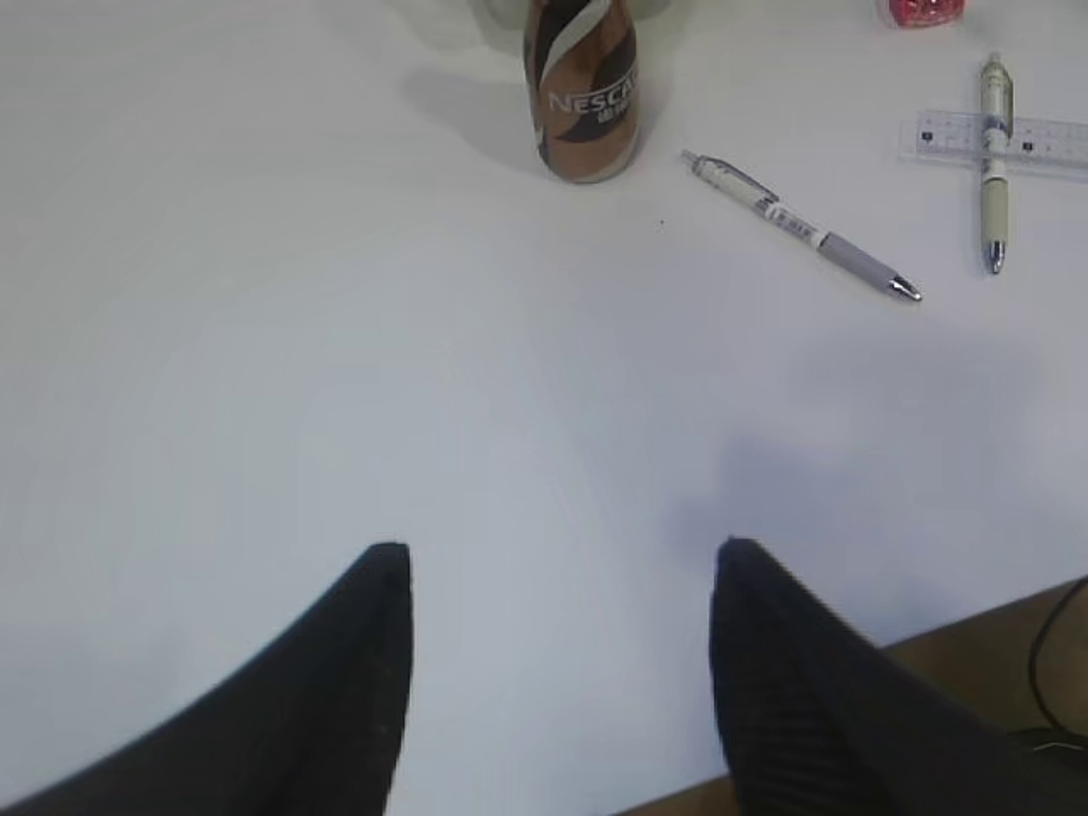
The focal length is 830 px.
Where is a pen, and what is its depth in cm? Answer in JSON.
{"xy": [719, 174], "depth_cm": 45.0}
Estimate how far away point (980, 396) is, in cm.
38.5
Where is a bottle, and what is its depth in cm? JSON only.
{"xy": [580, 41], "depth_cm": 38.5}
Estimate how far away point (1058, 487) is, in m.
0.364
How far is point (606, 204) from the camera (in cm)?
45.8
